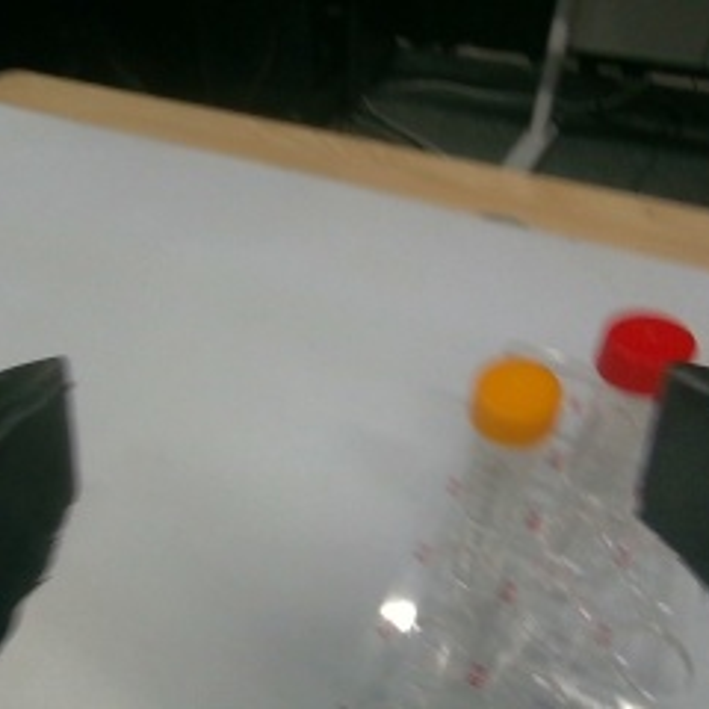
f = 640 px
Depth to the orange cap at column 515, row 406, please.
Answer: Approximately 150 mm.
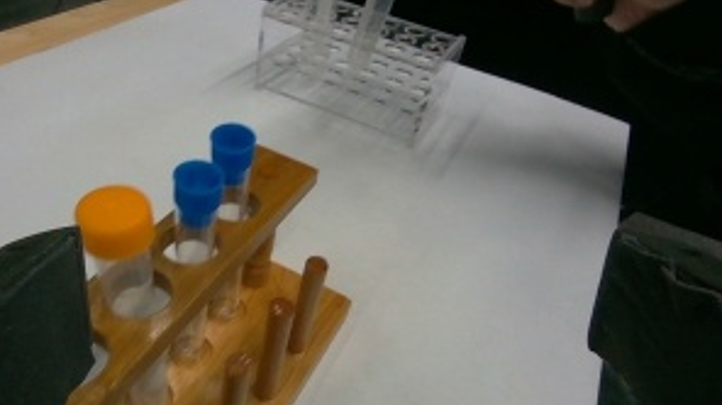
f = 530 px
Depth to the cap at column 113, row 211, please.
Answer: Approximately 145 mm.
